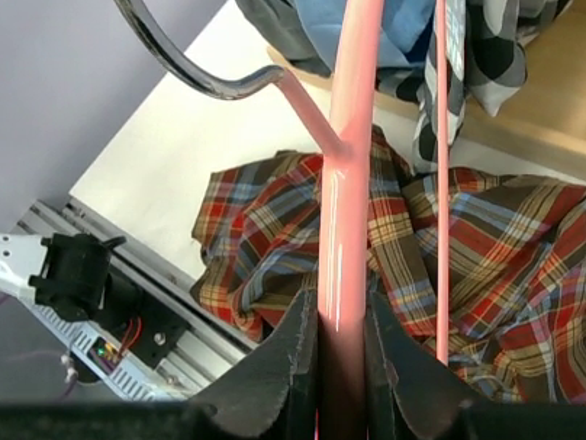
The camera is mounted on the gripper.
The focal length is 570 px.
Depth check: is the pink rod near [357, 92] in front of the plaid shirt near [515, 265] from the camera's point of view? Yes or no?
yes

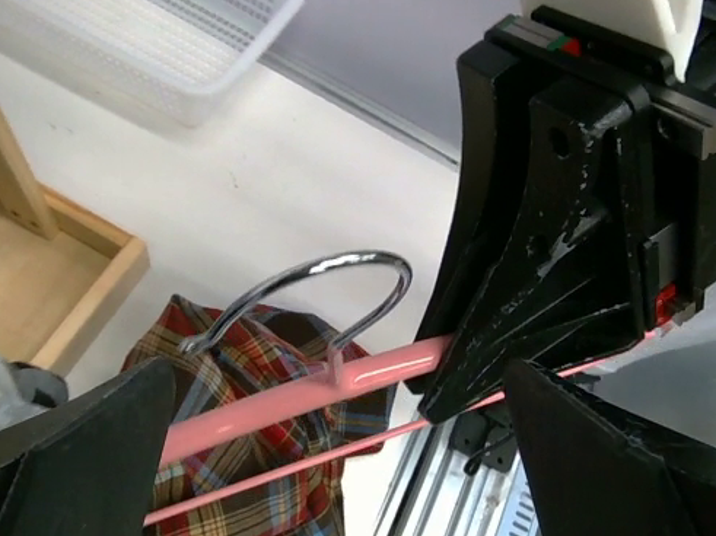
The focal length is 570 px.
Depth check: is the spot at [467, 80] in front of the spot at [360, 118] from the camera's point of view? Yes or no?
yes

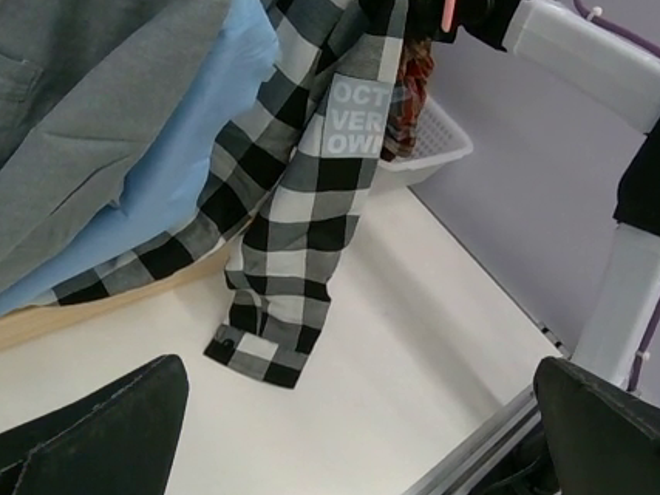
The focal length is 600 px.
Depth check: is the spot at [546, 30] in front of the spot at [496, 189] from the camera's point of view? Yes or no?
yes

